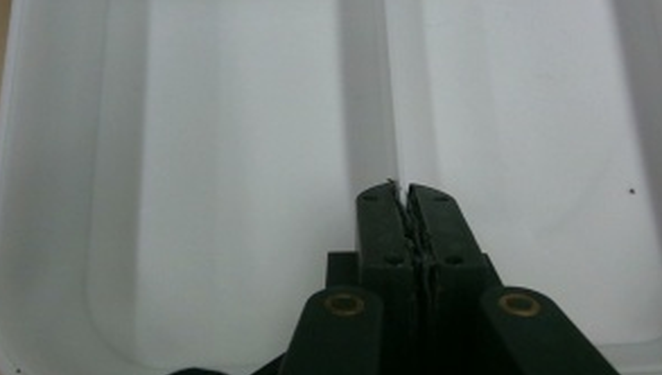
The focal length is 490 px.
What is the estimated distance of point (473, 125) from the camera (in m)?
0.222

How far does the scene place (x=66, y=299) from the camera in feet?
0.633

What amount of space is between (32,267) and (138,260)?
4.4cm

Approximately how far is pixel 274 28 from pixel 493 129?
115 millimetres

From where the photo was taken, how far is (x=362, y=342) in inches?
2.54

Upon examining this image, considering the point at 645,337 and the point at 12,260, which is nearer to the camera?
the point at 12,260

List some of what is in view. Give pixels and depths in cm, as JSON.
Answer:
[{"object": "tray", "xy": [231, 150], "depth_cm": 22.5}]

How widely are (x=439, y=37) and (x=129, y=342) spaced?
0.631ft

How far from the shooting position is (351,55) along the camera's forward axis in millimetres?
233

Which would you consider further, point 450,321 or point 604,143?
point 604,143

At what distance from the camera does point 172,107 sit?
0.758 feet

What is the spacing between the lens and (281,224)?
215 mm

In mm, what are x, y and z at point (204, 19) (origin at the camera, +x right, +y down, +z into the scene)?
(-61, -81, 241)

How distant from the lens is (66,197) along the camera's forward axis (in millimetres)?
199

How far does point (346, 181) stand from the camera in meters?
0.218

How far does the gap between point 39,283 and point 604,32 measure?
0.265 meters

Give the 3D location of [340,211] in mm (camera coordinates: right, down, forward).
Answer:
(4, 10, 215)

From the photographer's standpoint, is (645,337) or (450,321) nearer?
(450,321)
